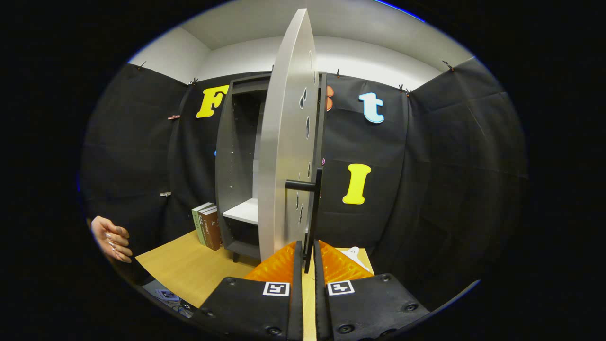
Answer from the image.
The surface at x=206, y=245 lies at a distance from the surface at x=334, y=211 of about eighty centimetres.
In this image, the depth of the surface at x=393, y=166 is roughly ninety-two centimetres.
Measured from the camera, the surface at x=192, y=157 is eighty-seven centimetres away.
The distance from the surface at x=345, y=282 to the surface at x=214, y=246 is eighty-one centimetres.
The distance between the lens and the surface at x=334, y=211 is ninety-five centimetres.
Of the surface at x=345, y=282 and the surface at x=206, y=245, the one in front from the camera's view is the surface at x=345, y=282.
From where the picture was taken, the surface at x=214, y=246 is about sixty-one centimetres away.
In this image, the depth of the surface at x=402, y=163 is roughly ninety-one centimetres.
